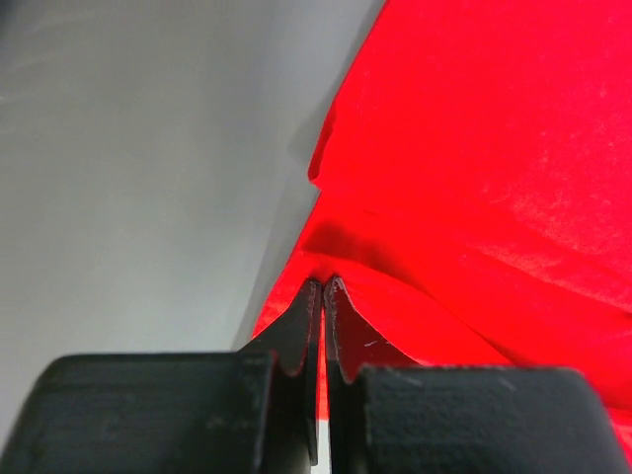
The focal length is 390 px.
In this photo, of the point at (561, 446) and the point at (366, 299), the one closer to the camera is the point at (561, 446).
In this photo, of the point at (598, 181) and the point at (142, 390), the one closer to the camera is the point at (142, 390).
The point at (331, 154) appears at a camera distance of 152 mm.
